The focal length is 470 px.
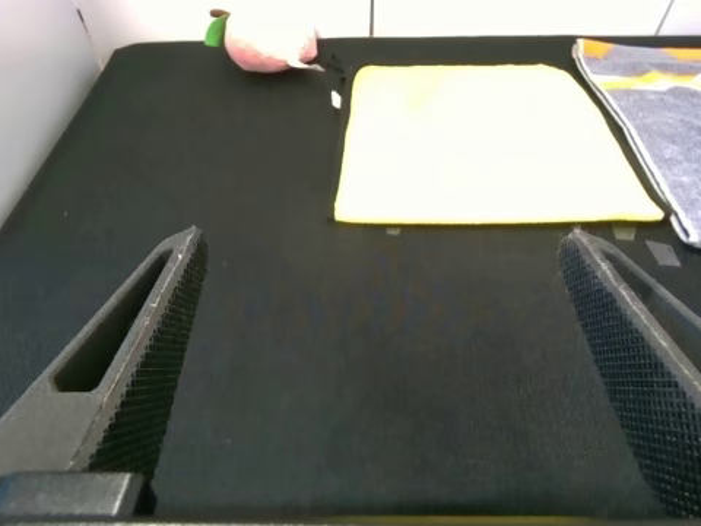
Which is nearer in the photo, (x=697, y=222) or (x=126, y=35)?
(x=697, y=222)

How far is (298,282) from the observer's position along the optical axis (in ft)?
1.254

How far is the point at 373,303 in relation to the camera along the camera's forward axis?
0.369m

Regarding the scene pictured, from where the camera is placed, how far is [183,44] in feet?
2.164

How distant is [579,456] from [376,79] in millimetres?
459

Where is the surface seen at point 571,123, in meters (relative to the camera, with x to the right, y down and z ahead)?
(0.240, -0.151, 0.513)

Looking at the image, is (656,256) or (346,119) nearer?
(656,256)

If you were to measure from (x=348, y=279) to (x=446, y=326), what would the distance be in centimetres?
8.6

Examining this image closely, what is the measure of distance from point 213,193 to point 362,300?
18.9cm

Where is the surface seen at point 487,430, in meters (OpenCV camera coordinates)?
(0.087, 0.107, 0.304)

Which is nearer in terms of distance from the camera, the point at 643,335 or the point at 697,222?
the point at 643,335

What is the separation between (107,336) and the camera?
0.086 metres

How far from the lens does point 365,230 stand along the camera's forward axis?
0.420 metres

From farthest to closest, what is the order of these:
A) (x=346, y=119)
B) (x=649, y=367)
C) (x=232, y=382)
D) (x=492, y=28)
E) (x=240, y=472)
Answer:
1. (x=492, y=28)
2. (x=346, y=119)
3. (x=232, y=382)
4. (x=240, y=472)
5. (x=649, y=367)

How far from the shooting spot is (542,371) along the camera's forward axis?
12.99 inches

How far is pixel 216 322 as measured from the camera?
1.175 ft

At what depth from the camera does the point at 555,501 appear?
0.276 meters

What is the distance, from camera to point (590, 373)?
329 mm

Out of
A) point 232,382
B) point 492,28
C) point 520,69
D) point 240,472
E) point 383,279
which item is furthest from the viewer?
point 492,28

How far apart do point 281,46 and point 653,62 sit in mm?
465

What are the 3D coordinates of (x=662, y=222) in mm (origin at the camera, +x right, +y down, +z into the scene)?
(278, -36, 424)

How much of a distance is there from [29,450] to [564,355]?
339 mm
